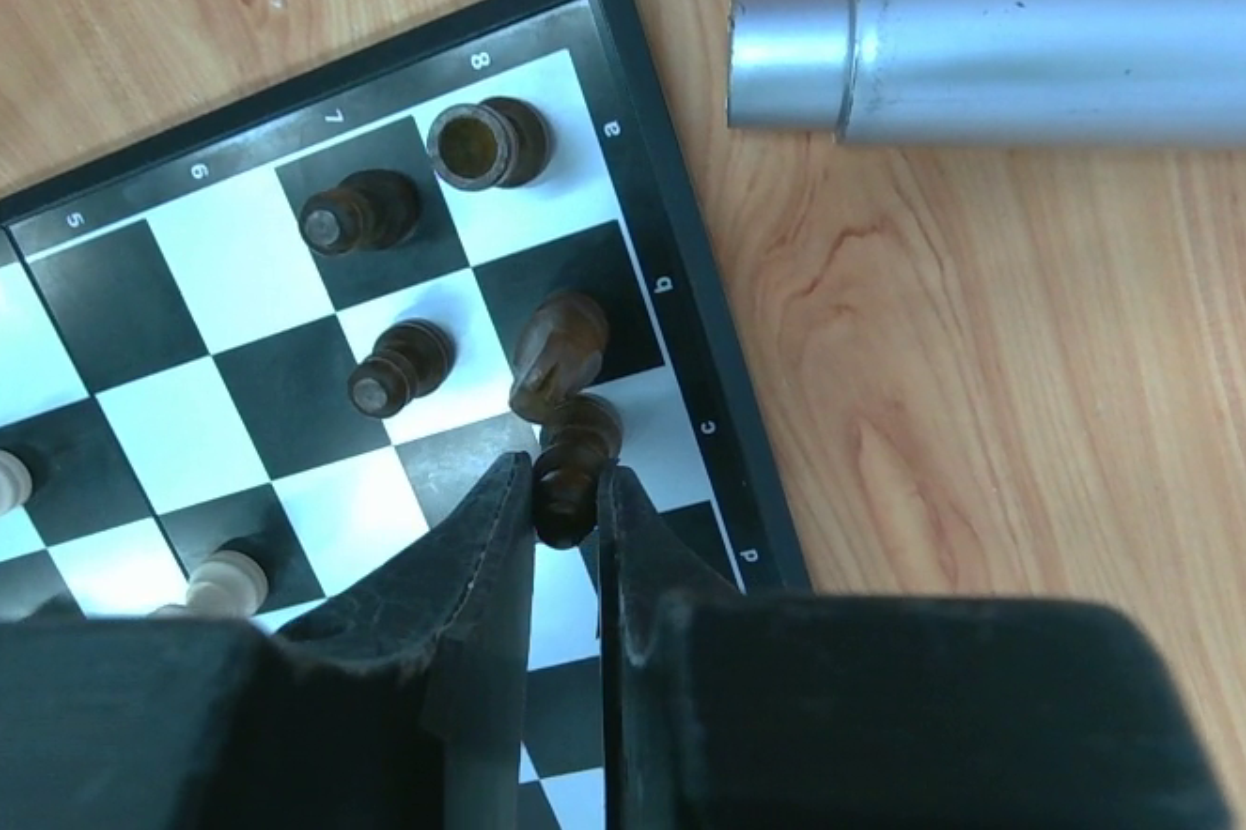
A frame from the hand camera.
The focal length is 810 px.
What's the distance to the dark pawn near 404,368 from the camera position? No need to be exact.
15 cm
